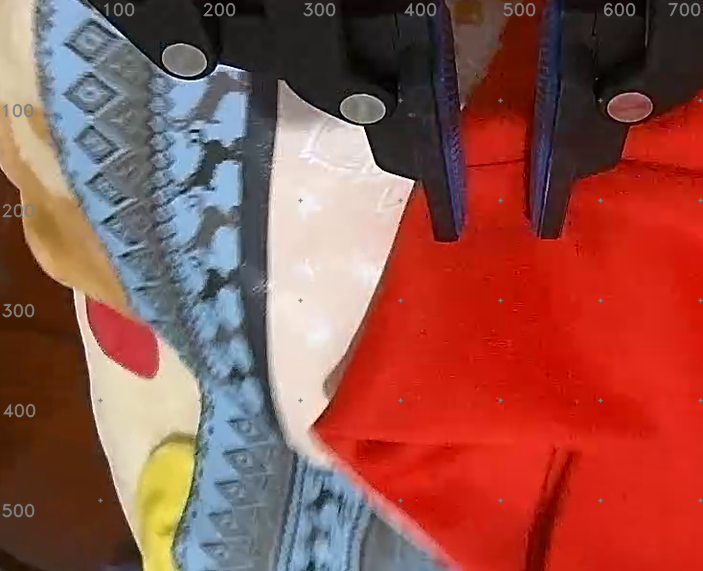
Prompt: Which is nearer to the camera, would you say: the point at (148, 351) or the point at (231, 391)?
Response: the point at (231, 391)

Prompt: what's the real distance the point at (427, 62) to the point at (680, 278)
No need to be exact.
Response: around 69 mm

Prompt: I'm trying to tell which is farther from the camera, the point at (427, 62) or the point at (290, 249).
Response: the point at (290, 249)

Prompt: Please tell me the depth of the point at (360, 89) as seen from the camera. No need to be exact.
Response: around 79 mm

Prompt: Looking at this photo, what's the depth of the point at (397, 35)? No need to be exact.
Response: around 75 mm

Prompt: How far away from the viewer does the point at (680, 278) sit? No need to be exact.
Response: around 106 mm

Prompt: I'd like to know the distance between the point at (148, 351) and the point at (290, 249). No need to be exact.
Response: around 171 mm

